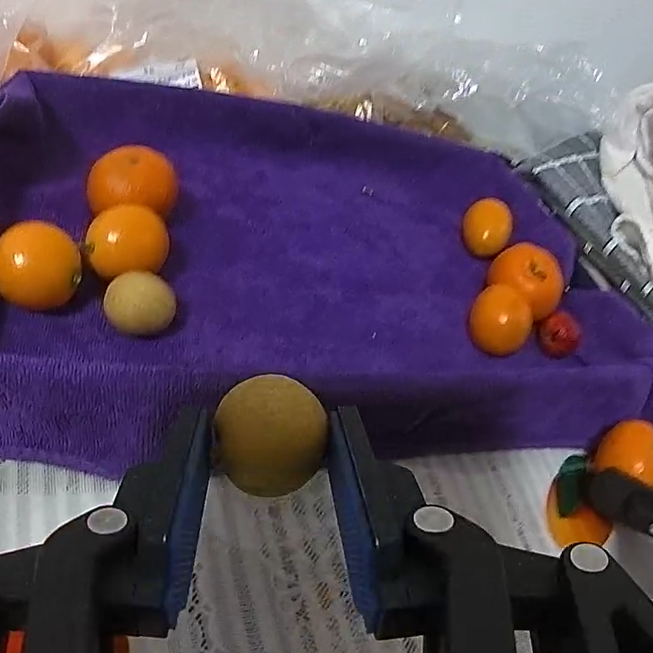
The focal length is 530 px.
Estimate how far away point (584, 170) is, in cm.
38.3
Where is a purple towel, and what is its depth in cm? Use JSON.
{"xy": [276, 225], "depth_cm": 26.5}
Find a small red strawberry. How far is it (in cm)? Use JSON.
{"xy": [560, 333], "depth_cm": 24.0}
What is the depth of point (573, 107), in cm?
34.9
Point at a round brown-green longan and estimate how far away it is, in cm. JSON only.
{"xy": [271, 433], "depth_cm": 11.2}
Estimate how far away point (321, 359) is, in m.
0.206
